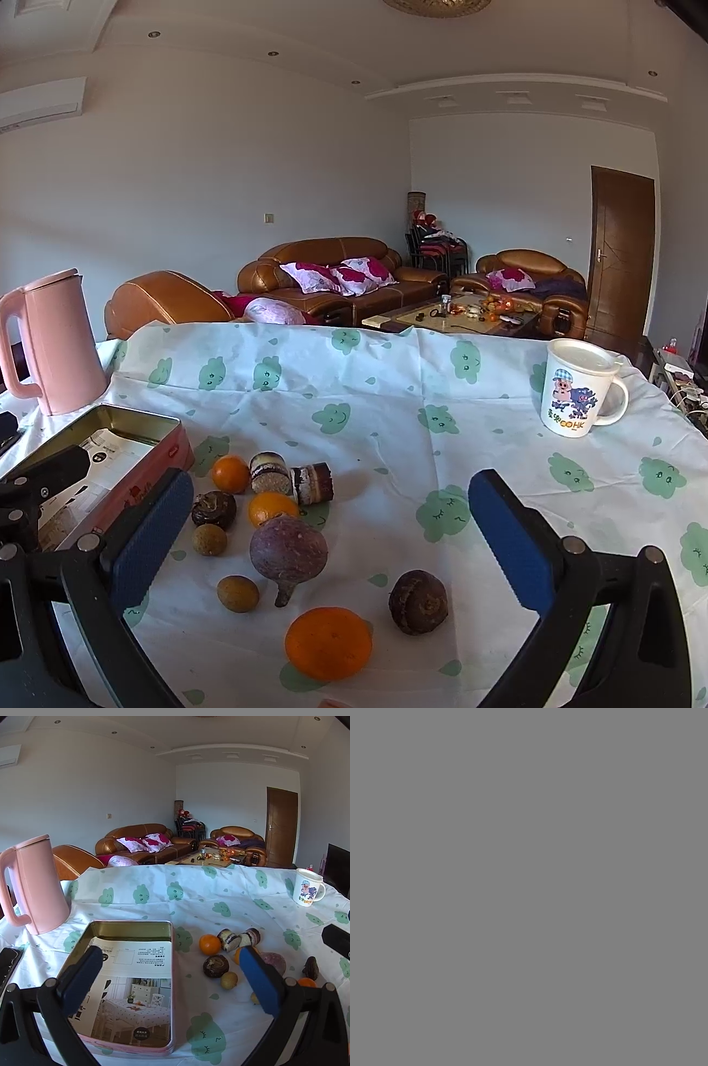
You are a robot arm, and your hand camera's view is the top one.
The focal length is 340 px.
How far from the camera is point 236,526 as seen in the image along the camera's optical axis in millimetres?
231

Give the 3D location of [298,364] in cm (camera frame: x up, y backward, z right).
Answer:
(-1.5, -48.0, -8.0)

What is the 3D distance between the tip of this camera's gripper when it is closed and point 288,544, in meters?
0.089

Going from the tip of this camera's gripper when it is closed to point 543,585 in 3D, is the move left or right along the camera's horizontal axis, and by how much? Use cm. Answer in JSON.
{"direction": "right", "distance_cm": 5.3}

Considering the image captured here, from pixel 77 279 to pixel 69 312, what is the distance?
6.0 cm

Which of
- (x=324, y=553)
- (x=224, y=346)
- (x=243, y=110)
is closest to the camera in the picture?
(x=324, y=553)

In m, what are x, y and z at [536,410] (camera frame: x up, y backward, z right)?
(-0.073, -0.399, 0.248)

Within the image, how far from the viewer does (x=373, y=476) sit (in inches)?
11.51

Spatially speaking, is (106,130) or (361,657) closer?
(361,657)

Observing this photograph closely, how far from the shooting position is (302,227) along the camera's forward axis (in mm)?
3188

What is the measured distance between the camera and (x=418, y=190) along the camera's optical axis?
4404mm

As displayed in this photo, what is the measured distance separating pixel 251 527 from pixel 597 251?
14.758ft

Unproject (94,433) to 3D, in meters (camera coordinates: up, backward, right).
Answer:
(-0.094, -0.311, -0.316)

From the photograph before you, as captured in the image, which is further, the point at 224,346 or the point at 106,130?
the point at 106,130

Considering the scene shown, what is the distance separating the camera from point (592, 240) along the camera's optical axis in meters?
3.155

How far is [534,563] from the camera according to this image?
0.061m

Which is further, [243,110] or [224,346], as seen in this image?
[243,110]

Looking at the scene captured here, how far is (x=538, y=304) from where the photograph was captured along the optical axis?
2.711 metres

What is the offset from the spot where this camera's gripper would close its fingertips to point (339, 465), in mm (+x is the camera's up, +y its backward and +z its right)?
(-62, -180, -5)

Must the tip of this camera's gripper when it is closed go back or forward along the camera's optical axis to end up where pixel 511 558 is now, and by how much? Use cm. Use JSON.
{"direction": "back", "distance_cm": 5.5}

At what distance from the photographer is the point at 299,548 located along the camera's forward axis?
0.573 ft

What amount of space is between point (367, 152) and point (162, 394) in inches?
163.44

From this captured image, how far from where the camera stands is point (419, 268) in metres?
4.183

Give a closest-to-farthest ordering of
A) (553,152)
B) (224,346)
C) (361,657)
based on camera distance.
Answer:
(361,657)
(224,346)
(553,152)

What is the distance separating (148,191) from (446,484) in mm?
2714

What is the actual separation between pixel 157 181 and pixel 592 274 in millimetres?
4634

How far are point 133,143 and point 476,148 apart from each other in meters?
3.995
